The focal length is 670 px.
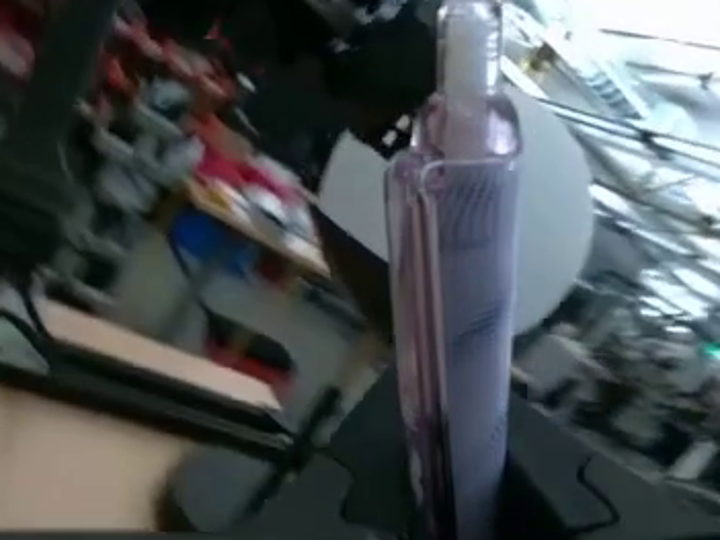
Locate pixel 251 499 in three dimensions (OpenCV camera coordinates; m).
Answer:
(-0.085, 0.179, 0.513)

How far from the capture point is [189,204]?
2.15 metres

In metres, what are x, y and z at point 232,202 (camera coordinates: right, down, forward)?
(-0.447, -0.238, 2.339)

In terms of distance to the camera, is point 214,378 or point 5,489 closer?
point 5,489

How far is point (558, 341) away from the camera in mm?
3381

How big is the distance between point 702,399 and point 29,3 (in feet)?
15.35

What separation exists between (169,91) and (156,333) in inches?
40.97

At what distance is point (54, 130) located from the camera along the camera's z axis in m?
0.49

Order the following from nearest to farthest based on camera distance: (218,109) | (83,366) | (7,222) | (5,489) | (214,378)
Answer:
(5,489) < (7,222) < (83,366) < (214,378) < (218,109)

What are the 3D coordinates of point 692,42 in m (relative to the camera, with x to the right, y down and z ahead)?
(2.084, -1.427, 4.121)

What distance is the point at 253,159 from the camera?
2.66 metres

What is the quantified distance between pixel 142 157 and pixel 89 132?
0.525 feet

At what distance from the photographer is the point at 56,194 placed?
0.48 m

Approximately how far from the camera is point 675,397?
475.7cm

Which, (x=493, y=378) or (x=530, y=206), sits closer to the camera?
(x=493, y=378)

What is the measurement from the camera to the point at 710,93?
463.0cm

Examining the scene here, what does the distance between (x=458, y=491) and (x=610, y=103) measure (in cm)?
527.9

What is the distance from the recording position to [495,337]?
0.07 m

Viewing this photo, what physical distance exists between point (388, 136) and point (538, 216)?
195 millimetres

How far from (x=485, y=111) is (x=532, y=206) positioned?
1.252ft

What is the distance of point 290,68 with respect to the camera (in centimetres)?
25.8

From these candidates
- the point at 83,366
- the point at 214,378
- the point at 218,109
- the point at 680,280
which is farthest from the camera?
the point at 680,280

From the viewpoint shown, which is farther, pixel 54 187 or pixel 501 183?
pixel 54 187
